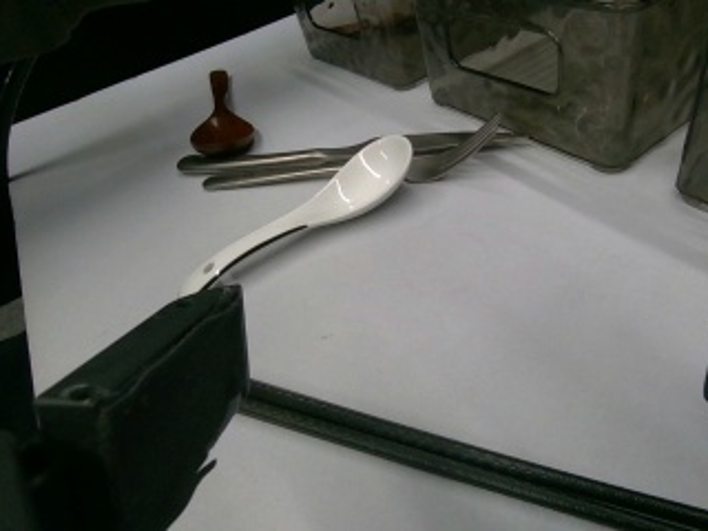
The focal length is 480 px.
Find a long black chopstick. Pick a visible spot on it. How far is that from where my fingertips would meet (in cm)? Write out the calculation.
Where the fingertips would meet: pixel (464, 294), depth ≈ 11.2 cm
Long black chopstick: pixel (600, 503), depth ≈ 13.0 cm
Forward = object depth − fingertip depth = 13.0 − 11.2 = 1.8 cm
Right of the fingertips ≈ 3.8 cm
Down from the fingertips ≈ 5.8 cm
Total distance = √(forward² + right² + down²) = √(1.8² + 3.8² + 5.8²) = 7.2 cm
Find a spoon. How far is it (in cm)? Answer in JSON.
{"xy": [366, 182], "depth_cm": 24.1}
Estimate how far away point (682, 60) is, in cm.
21.7
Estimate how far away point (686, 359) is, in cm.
15.6
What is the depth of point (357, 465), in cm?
15.3
